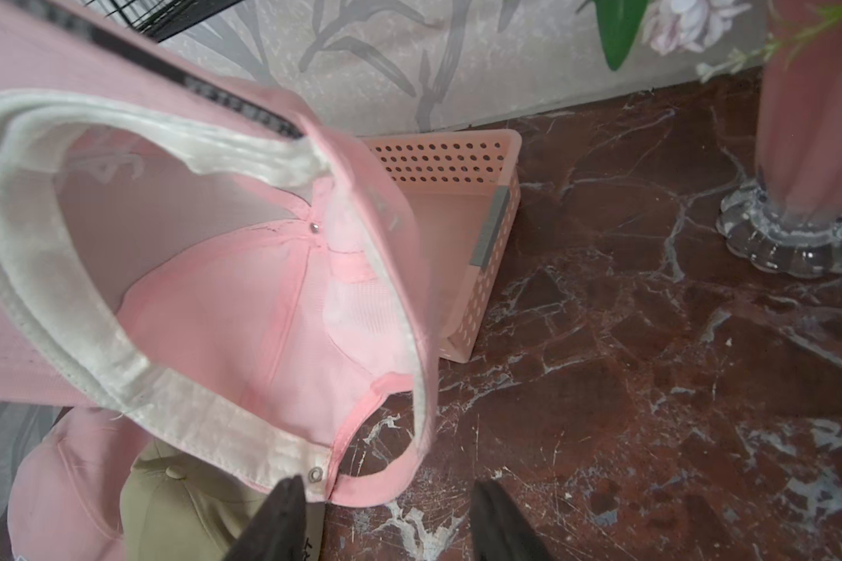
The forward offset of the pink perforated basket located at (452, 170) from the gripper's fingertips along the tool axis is 388 millimeters.
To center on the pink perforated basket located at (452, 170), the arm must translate right.
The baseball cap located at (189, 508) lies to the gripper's left.
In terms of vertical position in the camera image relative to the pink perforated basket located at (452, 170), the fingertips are further down.
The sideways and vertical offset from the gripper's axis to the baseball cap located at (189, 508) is 152 millimeters left and 195 millimeters down.
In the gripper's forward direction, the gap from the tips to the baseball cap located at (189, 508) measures 127 millimeters.
